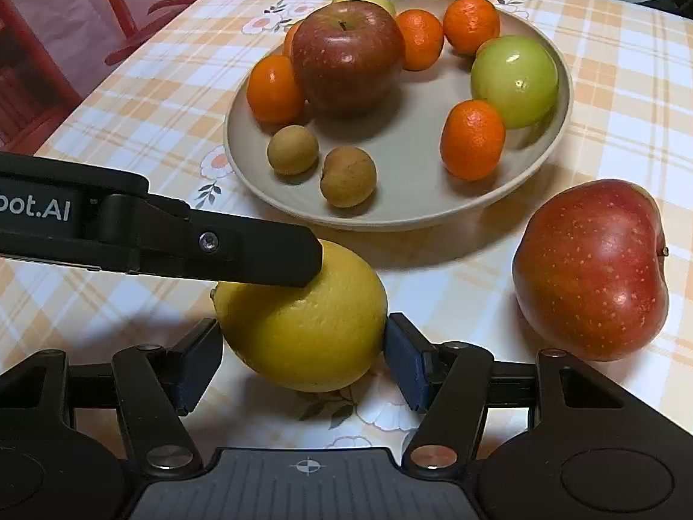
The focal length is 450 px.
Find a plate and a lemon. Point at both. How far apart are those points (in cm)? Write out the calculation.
Plate: pixel (414, 194), depth: about 21.2 cm
Lemon: pixel (317, 336), depth: about 12.2 cm
Gap across the image: about 6.7 cm
Depth gap = 21.2 - 12.2 = 9.0 cm
Distance = sqrt(gap across the image^2 + depth gap^2) = sqrt(6.7^2 + 9.0^2) = 11.2 cm
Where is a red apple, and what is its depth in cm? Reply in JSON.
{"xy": [348, 48], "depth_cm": 21.6}
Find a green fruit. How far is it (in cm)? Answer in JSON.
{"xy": [511, 75], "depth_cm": 18.8}
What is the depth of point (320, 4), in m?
0.379
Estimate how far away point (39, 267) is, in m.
0.282
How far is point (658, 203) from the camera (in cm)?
16.6
